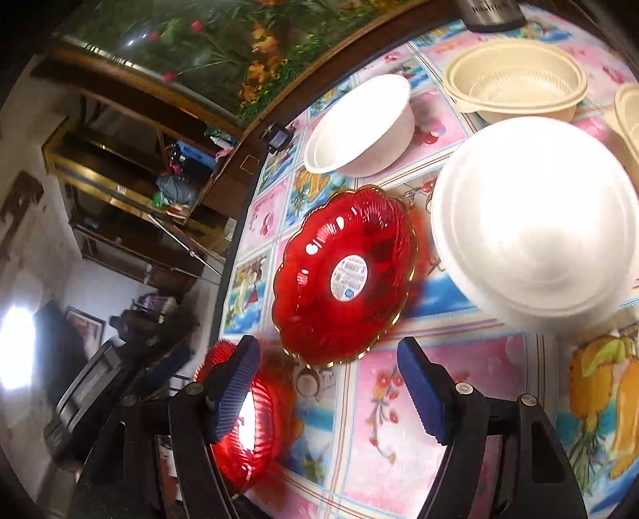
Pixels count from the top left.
Tell me the distance between the camera and pixel (513, 406). (Unit: millimeters) Number only.
=> 62
Determine the distance from pixel (513, 406) to pixel (149, 273). (Unit: millimeters) Number only.
=> 4495
Tell me the distance between pixel (137, 232) and pixel (201, 282). (Unit: millimeters) Number only.
=> 1383
How far away does pixel (201, 282) sit from the point where this was shot? (Unit: millimeters) Number only.
=> 3330
I'd like to know which is nearer the camera: pixel (226, 113) or pixel (137, 232).
=> pixel (226, 113)
Checking: how far is pixel (438, 96) from my camera right now? (Unit: millimeters) Number only.
=> 212
How far off is pixel (149, 273) from whoever took this picture? (Unit: millimeters) Number only.
=> 3367
how far pixel (330, 402) from pixel (226, 113)
(Unit: millimeters) Number only.
=> 1555
